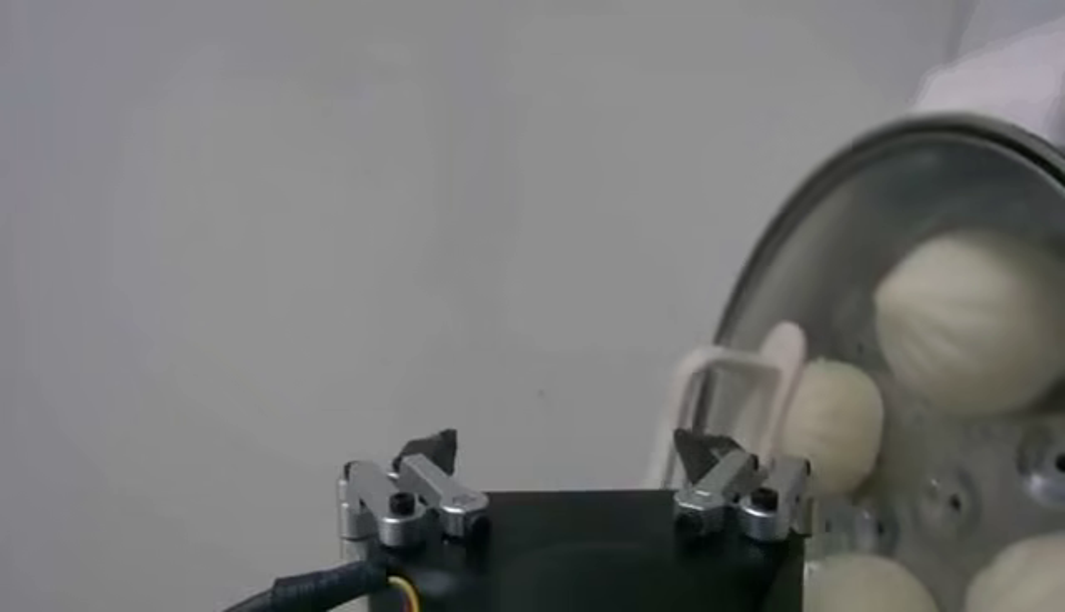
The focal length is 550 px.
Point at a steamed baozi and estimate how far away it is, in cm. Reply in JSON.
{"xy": [974, 321], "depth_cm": 20.5}
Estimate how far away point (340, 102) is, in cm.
52.7
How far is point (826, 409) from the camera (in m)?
0.297
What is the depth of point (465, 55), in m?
0.518
